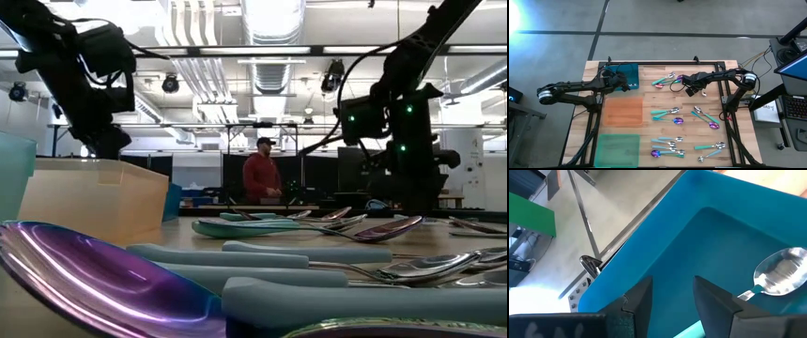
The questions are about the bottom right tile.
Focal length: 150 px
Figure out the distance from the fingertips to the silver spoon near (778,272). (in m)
Roughly 0.126 metres.
